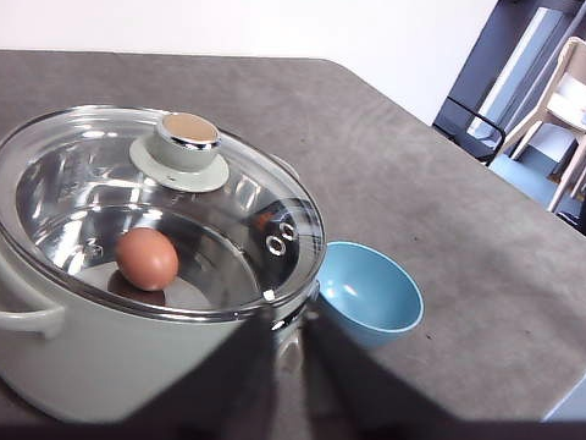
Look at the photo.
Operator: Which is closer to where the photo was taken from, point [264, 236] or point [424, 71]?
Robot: point [264, 236]
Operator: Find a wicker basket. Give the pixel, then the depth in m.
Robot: I don't see any wicker basket in this image.
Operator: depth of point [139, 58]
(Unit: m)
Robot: 0.919 m
